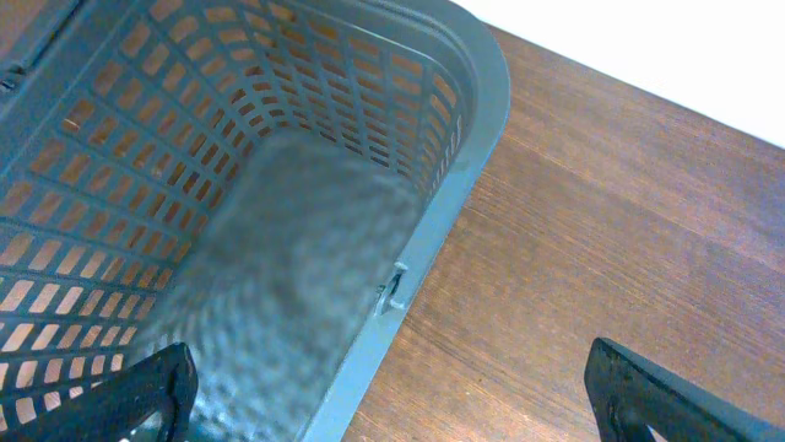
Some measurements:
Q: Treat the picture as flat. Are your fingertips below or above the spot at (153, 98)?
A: below
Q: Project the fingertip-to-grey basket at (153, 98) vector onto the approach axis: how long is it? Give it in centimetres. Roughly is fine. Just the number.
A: 29
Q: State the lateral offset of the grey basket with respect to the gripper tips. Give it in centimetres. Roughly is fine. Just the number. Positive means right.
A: -21
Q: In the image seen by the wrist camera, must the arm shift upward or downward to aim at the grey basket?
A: up
